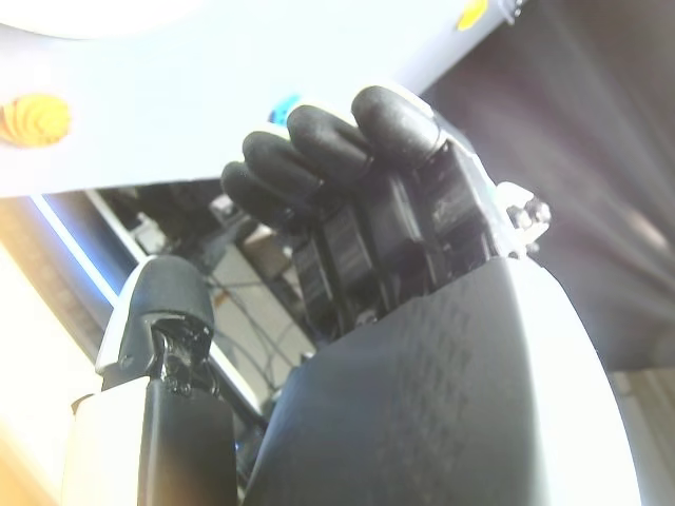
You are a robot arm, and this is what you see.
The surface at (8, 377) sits 40 centimetres from the camera.
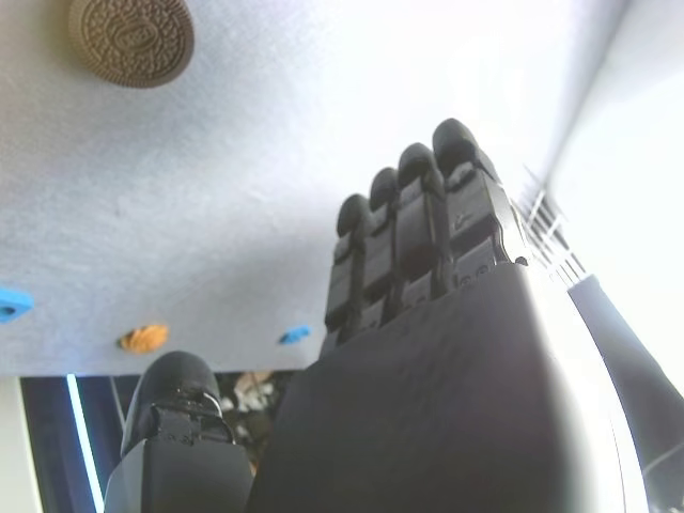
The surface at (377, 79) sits 22 centimetres from the camera.
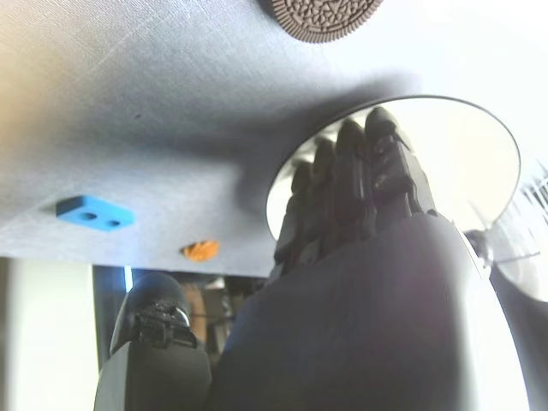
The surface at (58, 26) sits 9 centimetres from the camera.
